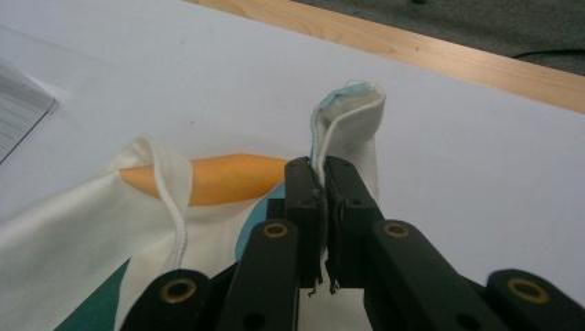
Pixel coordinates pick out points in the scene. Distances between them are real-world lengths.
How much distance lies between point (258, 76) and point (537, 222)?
9.66 inches

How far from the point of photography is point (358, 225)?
7.7 cm

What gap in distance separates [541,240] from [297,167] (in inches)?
7.64

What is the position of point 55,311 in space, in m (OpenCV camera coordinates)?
(-0.159, 0.098, 0.200)

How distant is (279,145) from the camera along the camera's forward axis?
0.810 ft

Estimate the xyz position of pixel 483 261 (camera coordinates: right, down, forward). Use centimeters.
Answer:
(12.6, 6.4, 19.6)

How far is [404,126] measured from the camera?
0.801ft

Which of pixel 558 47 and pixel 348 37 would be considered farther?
pixel 558 47

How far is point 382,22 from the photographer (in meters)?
1.149

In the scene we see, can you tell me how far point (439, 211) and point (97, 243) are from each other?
243 millimetres

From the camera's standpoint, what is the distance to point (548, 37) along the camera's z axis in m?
1.057

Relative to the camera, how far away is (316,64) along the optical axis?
0.913ft

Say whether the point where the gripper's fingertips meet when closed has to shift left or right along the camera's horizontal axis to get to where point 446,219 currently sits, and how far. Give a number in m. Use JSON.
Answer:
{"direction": "right", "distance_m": 0.100}

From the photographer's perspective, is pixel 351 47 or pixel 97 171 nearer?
pixel 97 171

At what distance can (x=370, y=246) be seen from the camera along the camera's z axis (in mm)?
71

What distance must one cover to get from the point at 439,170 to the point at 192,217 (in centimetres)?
18.5

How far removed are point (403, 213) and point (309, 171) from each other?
137 mm

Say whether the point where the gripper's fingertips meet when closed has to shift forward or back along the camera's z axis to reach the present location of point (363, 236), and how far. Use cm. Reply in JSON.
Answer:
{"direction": "back", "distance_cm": 3.7}

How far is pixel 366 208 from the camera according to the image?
0.077 meters

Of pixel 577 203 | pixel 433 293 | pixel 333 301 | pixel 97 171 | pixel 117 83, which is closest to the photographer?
pixel 433 293

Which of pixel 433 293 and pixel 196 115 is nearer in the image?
pixel 433 293

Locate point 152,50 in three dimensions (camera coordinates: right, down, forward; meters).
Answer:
(-0.143, -0.118, 0.307)

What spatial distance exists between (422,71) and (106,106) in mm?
292

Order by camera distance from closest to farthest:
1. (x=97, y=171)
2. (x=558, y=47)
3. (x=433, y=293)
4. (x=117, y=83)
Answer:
(x=433, y=293), (x=97, y=171), (x=117, y=83), (x=558, y=47)

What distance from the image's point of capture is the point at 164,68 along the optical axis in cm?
29.5

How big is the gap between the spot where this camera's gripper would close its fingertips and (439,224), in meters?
0.139

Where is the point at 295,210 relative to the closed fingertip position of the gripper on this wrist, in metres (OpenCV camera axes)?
(-0.008, 0.005, -0.033)
